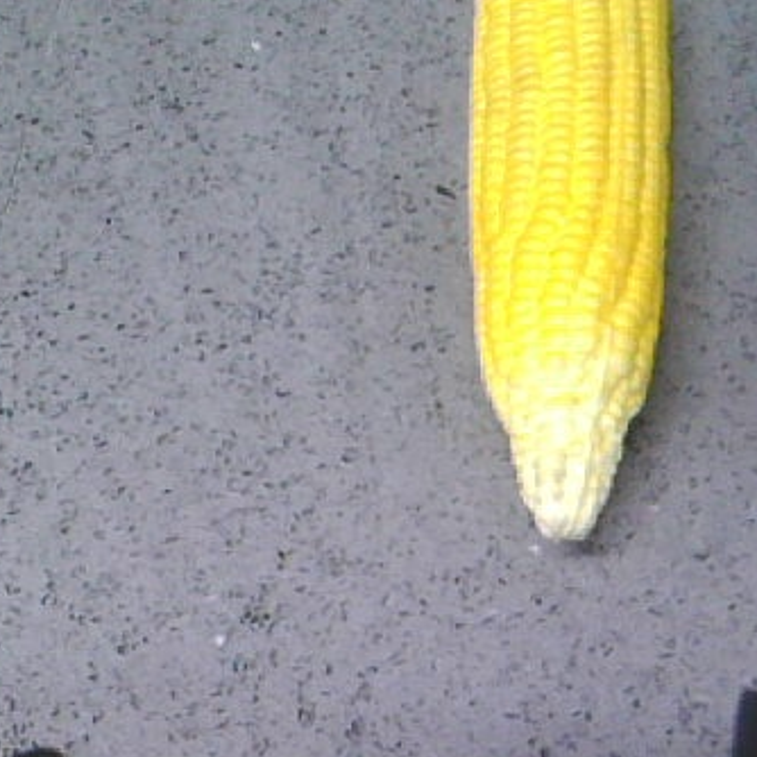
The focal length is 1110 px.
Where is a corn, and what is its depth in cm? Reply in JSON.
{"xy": [570, 71], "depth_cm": 27.2}
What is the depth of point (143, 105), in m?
0.335
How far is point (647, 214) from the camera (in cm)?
26.2
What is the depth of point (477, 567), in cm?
26.4
